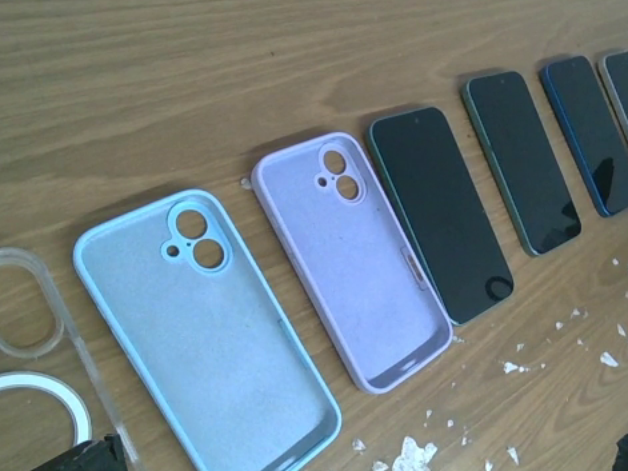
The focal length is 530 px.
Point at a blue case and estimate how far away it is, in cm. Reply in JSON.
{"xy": [212, 346], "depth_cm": 26.3}
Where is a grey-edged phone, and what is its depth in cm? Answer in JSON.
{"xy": [503, 115], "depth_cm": 41.0}
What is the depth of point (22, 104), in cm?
24.3
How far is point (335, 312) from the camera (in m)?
0.302
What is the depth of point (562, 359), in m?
0.400
